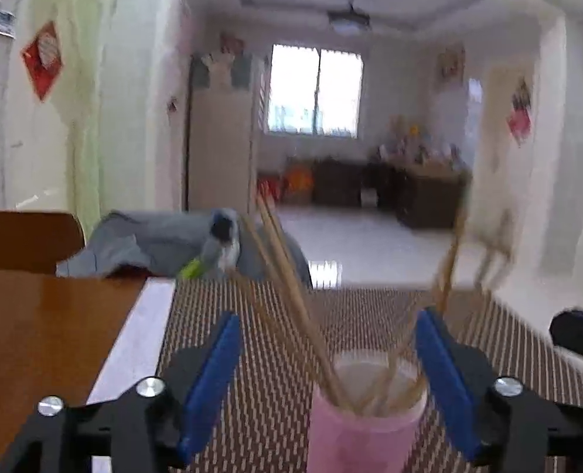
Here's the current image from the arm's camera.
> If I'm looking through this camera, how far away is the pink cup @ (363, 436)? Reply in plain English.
I'd estimate 0.6 ft.
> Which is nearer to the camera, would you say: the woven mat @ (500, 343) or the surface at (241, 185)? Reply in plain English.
The woven mat @ (500, 343) is nearer the lens.
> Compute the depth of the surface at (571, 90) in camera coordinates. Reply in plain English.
Estimated at 7.3 ft.
